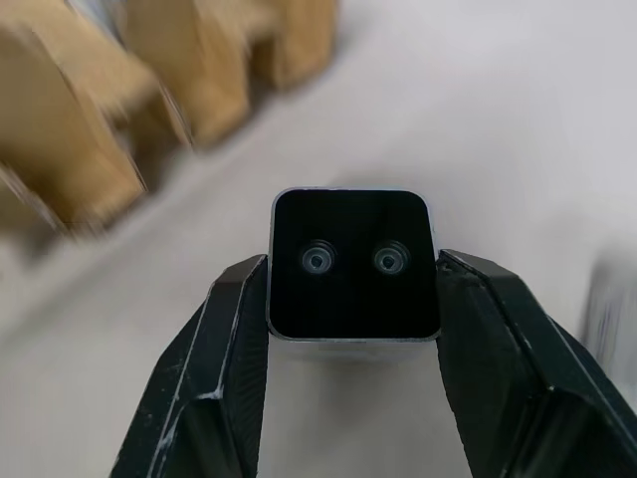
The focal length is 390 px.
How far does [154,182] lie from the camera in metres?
0.133

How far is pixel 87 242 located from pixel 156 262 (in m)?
0.024

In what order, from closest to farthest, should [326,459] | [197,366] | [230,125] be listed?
[197,366], [326,459], [230,125]

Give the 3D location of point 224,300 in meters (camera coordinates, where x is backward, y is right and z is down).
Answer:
(-0.074, -0.017, 0.012)

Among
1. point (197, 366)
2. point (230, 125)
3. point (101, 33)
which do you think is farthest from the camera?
point (230, 125)

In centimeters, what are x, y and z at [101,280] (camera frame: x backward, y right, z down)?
(-11.7, -6.4, 1.3)

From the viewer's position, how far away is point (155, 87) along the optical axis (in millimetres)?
113

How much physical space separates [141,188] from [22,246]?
41 mm

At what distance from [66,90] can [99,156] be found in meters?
0.019

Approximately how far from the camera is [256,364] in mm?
77

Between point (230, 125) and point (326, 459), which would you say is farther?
point (230, 125)

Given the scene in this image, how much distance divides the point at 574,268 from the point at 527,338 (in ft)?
0.277

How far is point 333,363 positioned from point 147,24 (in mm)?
111

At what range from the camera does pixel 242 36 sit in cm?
12.3

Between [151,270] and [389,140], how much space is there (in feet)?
0.305

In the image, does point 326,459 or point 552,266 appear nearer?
point 326,459

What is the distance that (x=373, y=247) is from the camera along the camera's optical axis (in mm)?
99

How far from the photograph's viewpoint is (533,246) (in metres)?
0.131

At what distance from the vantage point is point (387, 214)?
0.103 metres

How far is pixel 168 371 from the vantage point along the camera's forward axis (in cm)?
6.2

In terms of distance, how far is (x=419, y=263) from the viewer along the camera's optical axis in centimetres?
9.8

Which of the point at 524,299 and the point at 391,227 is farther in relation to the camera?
the point at 391,227

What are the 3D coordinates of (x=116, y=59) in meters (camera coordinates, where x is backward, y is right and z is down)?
(-0.111, -0.057, -0.051)
